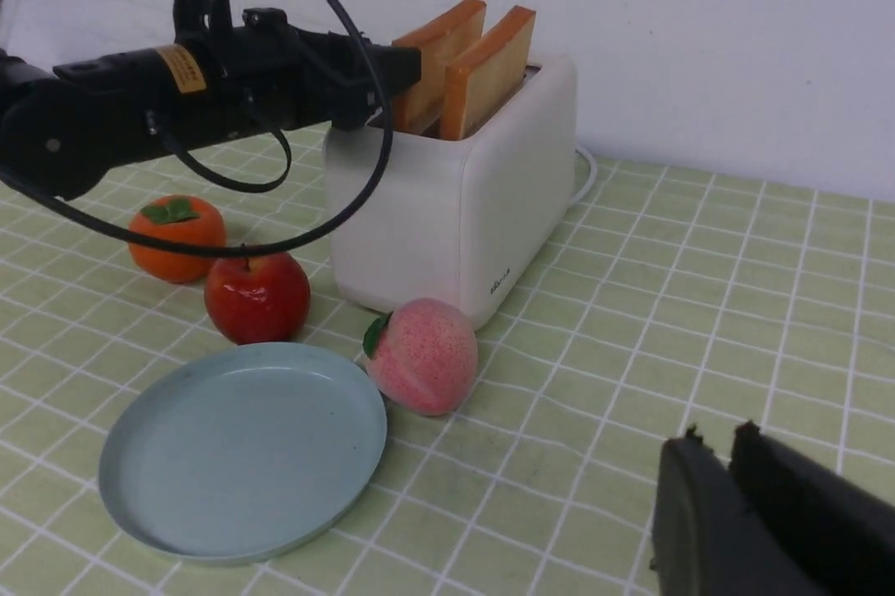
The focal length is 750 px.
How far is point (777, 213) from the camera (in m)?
0.701
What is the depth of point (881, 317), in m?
0.577
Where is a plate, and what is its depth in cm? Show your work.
Position in the image: (243, 452)
Opposite edges: (109, 513), (380, 395)
Size in pixels = sqrt((380 - 109)^2 + (513 - 395)^2) = 296 px
Physical size ≈ 18.4 cm
Distance from the camera = focal length * physical size / size in pixels = 750 * 18.4 / 296 = 46.6 cm
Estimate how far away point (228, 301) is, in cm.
55.2
